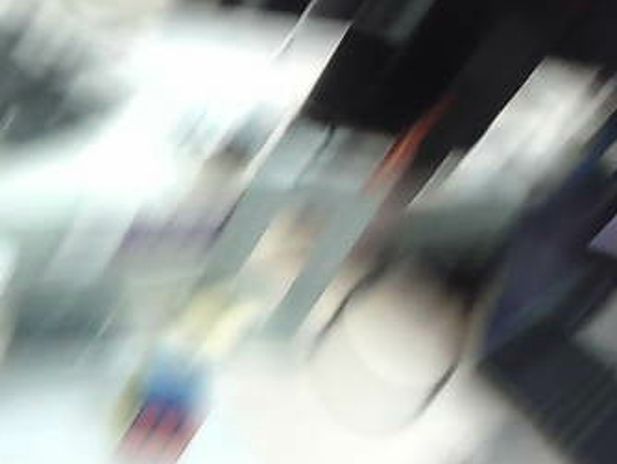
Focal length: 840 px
is the surface at (x=32, y=331) nearer to camera compared to the surface at (x=414, y=265)
(Y/N)
Y

Is the surface at (x=359, y=433) more distant from the camera than 70 inches? (Y/N)
N

Along the viewing direction, how far away is the surface at (x=446, y=461)?
The distance between the lens and the surface at (x=446, y=461) is 40.4 inches.

The surface at (x=32, y=331) is how far from the surface at (x=359, y=433)?
The actual distance between the surface at (x=359, y=433) and the surface at (x=32, y=331) is close to 15.8 inches.

